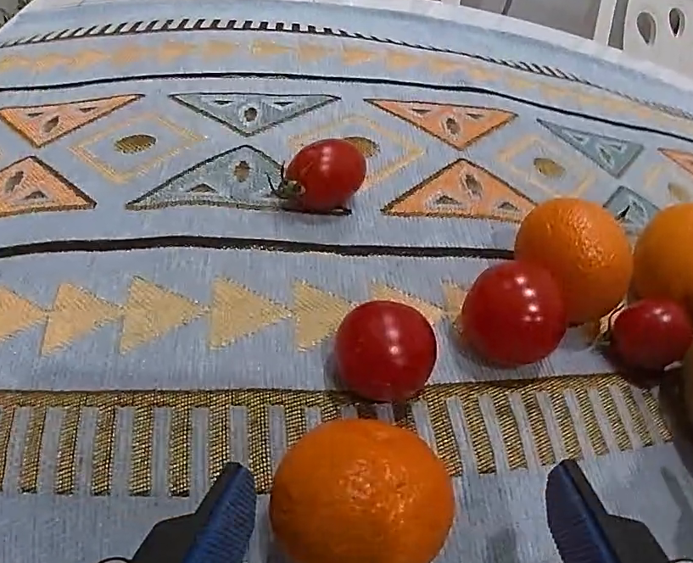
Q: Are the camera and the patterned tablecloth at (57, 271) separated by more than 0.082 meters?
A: Yes
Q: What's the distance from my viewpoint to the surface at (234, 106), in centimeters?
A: Its depth is about 24.4 centimeters.
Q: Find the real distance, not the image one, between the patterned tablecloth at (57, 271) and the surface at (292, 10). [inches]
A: Straight line: 11.7 inches.
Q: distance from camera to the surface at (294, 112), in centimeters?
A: Roughly 24.7 centimeters from the viewpoint.
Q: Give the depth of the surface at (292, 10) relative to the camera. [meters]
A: Maybe 0.370 meters.
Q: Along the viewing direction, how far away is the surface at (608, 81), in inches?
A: That's 15.7 inches.
